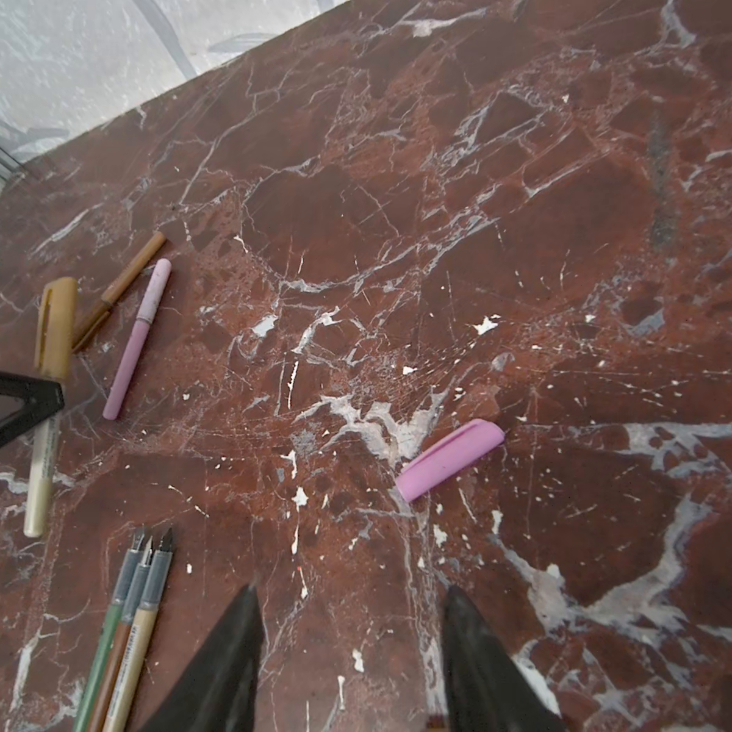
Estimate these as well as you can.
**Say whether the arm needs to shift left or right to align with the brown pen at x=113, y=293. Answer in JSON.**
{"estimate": "left"}

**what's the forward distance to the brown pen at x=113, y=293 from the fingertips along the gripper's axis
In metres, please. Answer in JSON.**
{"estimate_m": 0.320}

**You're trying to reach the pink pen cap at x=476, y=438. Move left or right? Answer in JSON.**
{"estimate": "right"}

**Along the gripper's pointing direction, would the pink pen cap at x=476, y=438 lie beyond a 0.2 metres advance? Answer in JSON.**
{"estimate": false}

